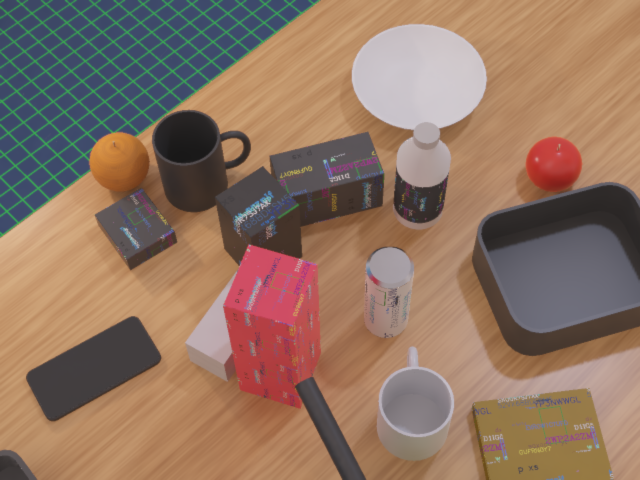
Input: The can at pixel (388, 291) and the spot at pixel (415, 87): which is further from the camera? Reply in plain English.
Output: The farther one is the spot at pixel (415, 87).
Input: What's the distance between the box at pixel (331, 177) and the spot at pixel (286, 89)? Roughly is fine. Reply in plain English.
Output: Close to 0.2 metres.
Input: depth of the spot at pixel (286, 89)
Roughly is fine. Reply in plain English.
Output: Its depth is about 1.5 metres.
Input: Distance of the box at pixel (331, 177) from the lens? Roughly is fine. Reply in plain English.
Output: 1.3 metres, roughly.
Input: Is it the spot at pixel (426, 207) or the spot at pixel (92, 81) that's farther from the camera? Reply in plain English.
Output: Looks like the spot at pixel (92, 81).
